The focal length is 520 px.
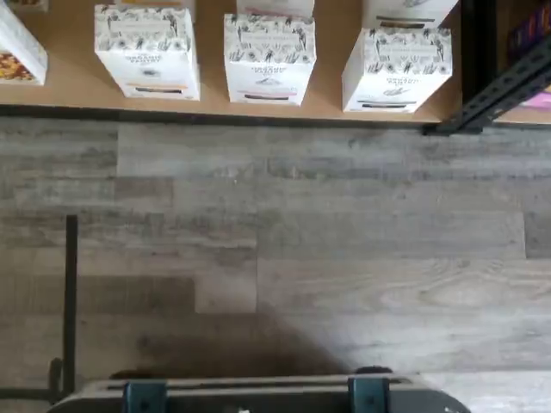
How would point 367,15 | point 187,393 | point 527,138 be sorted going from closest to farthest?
point 187,393 → point 367,15 → point 527,138

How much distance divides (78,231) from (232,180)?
27.6 cm

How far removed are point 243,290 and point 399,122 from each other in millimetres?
396

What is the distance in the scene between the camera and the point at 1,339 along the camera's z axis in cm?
87.0

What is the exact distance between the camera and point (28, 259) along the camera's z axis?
34.91 inches

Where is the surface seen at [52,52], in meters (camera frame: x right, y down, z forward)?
(-0.379, -0.269, 0.858)

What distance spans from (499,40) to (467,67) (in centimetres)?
7.1

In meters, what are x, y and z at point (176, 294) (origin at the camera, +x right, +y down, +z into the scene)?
(-0.184, 0.136, 0.895)

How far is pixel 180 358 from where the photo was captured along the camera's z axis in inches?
34.86

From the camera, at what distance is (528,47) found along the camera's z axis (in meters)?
0.78

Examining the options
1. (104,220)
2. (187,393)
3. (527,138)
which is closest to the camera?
(187,393)

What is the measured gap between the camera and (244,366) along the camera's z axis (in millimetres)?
890

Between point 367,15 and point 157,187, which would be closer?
point 367,15

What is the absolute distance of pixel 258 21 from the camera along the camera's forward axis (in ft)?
2.27

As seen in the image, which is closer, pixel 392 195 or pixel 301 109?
pixel 301 109

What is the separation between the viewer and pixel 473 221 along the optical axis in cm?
94.5

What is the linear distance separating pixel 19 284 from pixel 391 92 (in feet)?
2.24

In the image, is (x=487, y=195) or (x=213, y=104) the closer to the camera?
(x=213, y=104)

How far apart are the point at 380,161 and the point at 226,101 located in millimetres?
296

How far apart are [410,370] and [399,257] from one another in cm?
19.6

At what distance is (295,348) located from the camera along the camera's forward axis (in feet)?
2.95

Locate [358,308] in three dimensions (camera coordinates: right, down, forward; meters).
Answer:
(0.133, 0.162, 0.912)

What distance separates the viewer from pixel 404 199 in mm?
940
